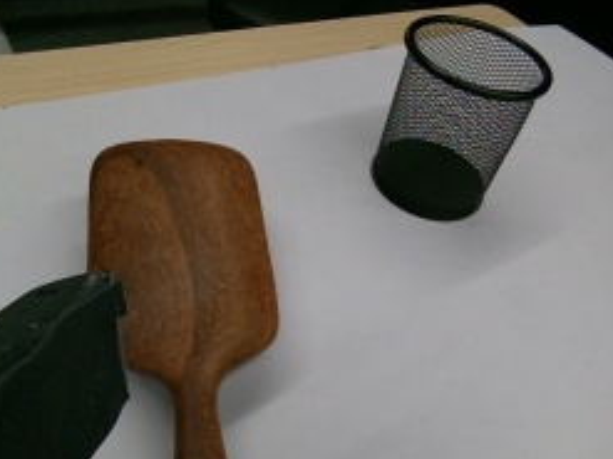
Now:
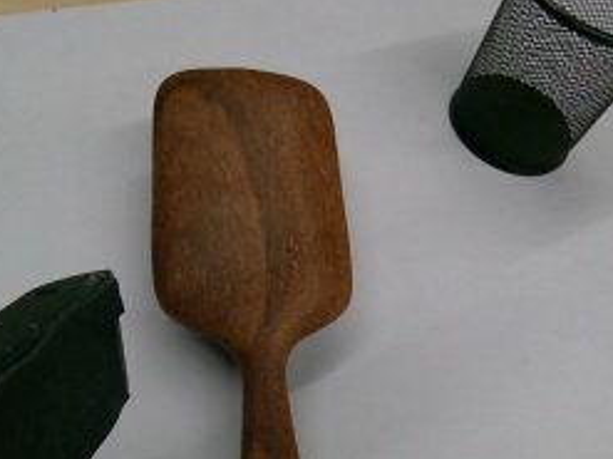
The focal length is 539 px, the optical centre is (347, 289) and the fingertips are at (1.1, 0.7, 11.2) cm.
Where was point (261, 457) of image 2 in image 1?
out of view
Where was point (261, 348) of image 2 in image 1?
[191, 377]
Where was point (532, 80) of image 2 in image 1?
[437, 139]
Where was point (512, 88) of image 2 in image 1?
[422, 147]
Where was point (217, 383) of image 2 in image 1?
[152, 421]
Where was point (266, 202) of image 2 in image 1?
[193, 248]
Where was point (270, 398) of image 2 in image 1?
[200, 424]
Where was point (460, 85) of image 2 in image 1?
[377, 151]
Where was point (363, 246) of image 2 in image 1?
[291, 289]
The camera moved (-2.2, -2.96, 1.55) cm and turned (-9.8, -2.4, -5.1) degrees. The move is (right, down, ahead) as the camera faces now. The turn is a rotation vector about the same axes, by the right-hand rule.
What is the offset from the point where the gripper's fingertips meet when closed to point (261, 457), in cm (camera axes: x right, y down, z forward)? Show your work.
Same point in image 1: out of view, so can't triangulate
Estimated depth ~ 19.1 cm
Right of the camera = (x - centre x) * depth / focal length = (261 - 347) * 19.1 / 539 = -3.0 cm
Down from the camera = (y - centre y) * depth / focal length = (457 - 289) * 19.1 / 539 = 6.0 cm
Offset = (right, down, depth) - fingertips = (-3.0, 6.0, 19.1) - (1.1, 0.7, 11.2) = (-4.1, 5.3, 7.9) cm
Is that point where the fingertips would close? no
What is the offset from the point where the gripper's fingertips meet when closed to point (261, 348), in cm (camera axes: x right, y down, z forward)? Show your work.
Same point in image 1: (191, 377)
Lens distortion: small
Without the rotation = (191, 377) rotated by (9.8, 2.4, 5.1) degrees = (214, 271)
Parallax in y = 271 - 348 = -77 px
Pixels from centre = 271 - 289 = -18 px
Depth = (focal length * move down - pixels from centre * move ahead) / parallax = (539 * (-2.96) - (-18) * 1.55) / (-77) = (-1595.44 - (-27.9)) / (-77) = -1567.54 / (-77) = 20.4 cm
Right of the camera = (x - centre x) * depth / focal length = (261 - 347) * 20.4 / 539 = -3.3 cm
Down from the camera = (y - centre y) * depth / focal length = (348 - 289) * 20.4 / 539 = 2.2 cm
Offset = (right, down, depth) - fingertips = (-3.3, 2.2, 20.4) - (1.1, 0.7, 11.2) = (-4.4, 1.5, 9.2) cm
Is that point where the fingertips would close? no
